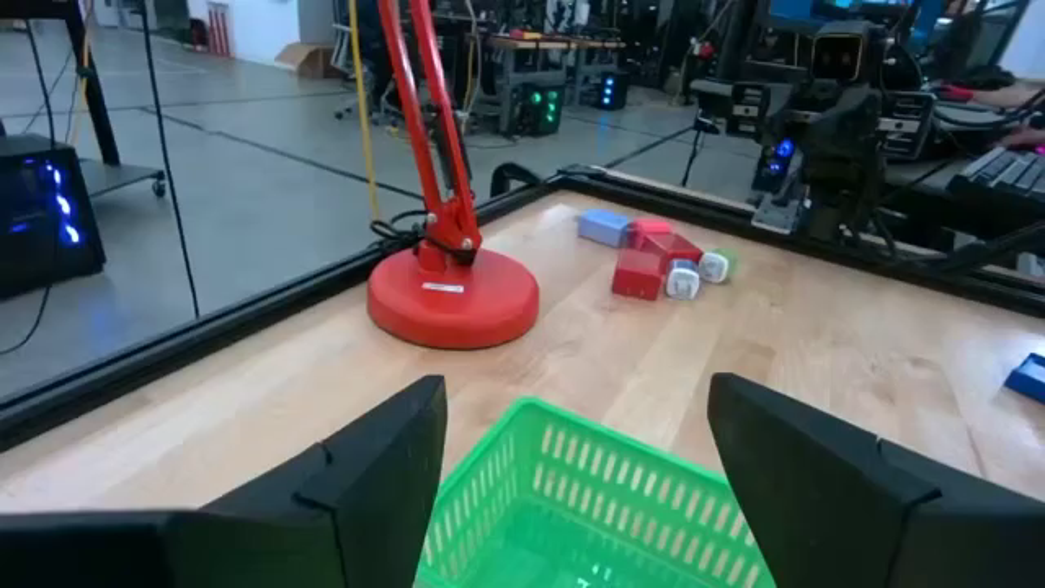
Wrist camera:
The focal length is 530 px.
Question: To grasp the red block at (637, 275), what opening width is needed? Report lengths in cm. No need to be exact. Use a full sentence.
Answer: The width across the red block at (637, 275) works out to 4 centimeters.

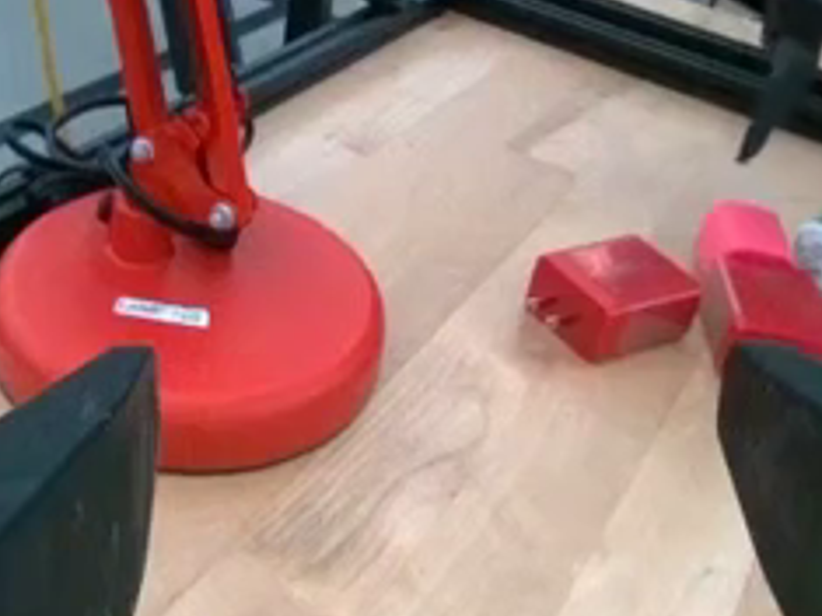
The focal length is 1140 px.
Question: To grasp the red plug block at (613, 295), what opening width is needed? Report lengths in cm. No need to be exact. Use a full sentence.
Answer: The width across the red plug block at (613, 295) works out to 7 centimeters.

